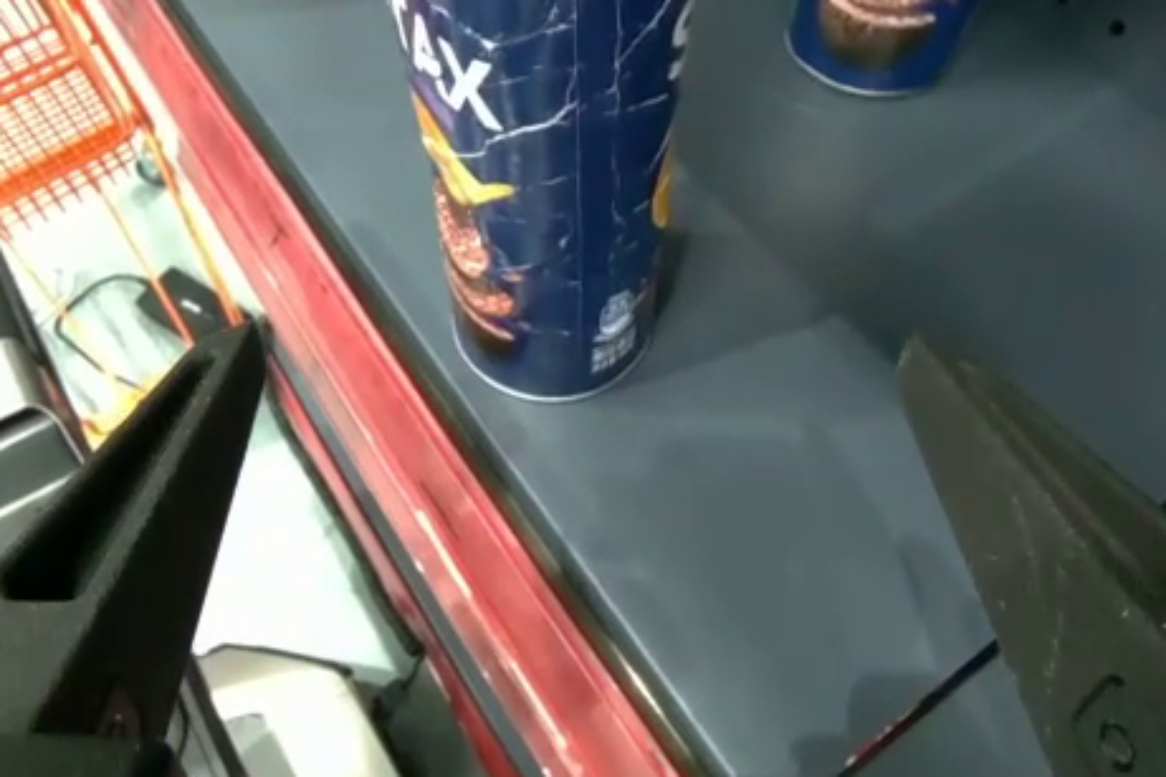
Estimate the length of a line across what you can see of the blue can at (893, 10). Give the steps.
Actual size ≈ 6.4 cm
Opposite edges: (795, 10), (975, 10)
Size in the image = 975 − 795 = 180 px
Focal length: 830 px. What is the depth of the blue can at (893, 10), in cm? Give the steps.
Depth = focal length × actual size / size in the image = 830 × 6.4 / 180 = 29.5 cm
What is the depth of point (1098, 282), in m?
0.28
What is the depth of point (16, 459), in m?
0.41
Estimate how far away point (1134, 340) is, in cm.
27.0
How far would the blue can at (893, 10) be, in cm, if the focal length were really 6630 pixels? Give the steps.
Depth = focal length × actual size / size in the image = 6630 × 6.4 / 180 = 235.7 cm
